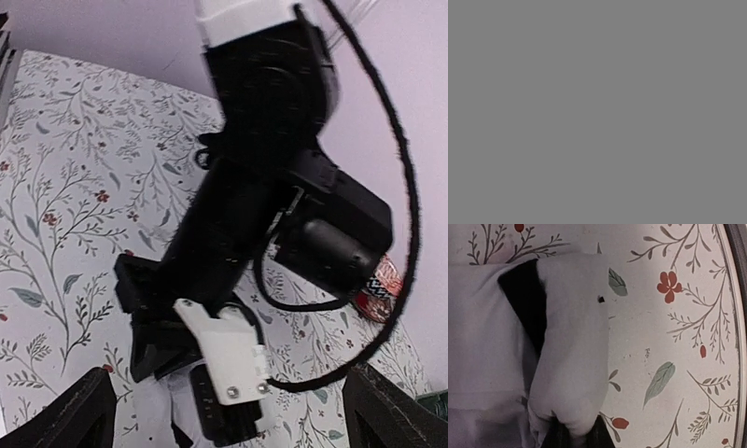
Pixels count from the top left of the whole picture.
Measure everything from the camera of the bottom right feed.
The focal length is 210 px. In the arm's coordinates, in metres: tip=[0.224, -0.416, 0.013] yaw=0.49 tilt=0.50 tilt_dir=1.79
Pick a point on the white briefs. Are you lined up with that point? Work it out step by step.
White briefs: pixel (473, 357)
Where the gripper would land: (578, 423)
Offset right in the image ≈ -0.048 m
Offset up in the image ≈ 0.033 m
Image right, in the arm's axes = (cos(yaw), sin(yaw)) = (cos(0.49), sin(0.49)) = (0.882, 0.471)
Image up, in the arm's axes = (-sin(yaw), cos(yaw)) = (-0.471, 0.882)
Move = offset right × image right + offset up × image up = -0.048 × (0.882, 0.471) + 0.033 × (-0.471, 0.882) = (-0.058, 0.006) m
New position = tip + move = (0.224, -0.416) + (-0.058, 0.006) = (0.166, -0.410) m
Distance to move = √((-0.058)² + 0.006²) = 0.058 m
Lined up (within 0.02 m)? 0.058 ≥ 0.02, so no
